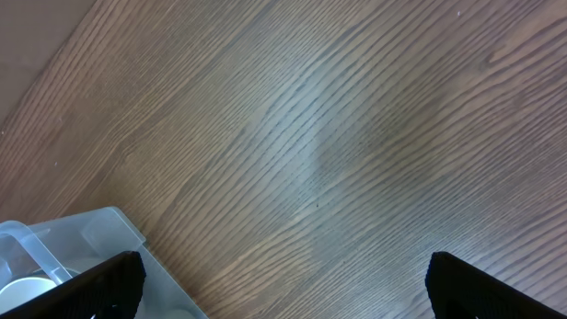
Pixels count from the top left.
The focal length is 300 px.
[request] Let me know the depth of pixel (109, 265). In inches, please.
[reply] 3.2 inches from the camera.
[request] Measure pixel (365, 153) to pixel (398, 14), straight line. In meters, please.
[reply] Estimated: 0.153 meters.
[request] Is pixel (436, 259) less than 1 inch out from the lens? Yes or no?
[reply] No
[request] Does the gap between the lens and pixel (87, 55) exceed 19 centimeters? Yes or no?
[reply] Yes
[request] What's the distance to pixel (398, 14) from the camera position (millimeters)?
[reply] Somewhere near 316 millimeters.
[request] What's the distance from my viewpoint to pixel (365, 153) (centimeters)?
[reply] Its depth is about 34.0 centimeters.
